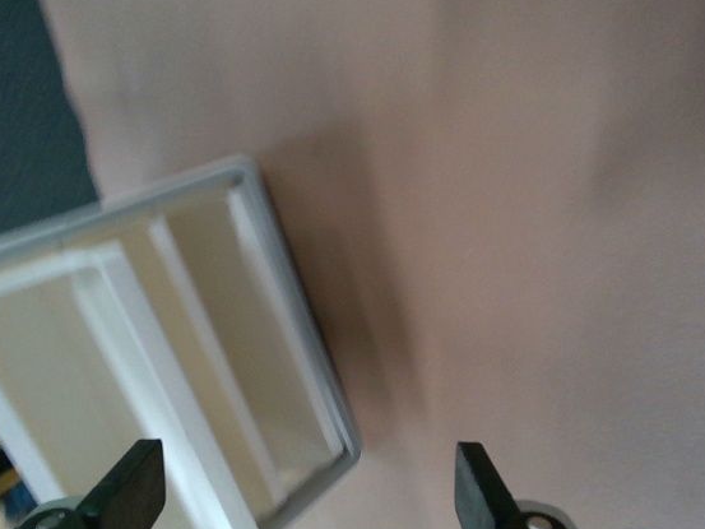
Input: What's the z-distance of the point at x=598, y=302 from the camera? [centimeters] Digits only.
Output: 23
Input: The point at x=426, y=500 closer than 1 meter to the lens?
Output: Yes.
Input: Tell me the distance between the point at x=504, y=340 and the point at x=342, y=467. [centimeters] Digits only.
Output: 23
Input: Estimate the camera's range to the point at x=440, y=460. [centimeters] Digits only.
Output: 36
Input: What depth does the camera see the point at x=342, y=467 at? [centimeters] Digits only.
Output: 43
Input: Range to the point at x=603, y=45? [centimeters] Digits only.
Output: 19
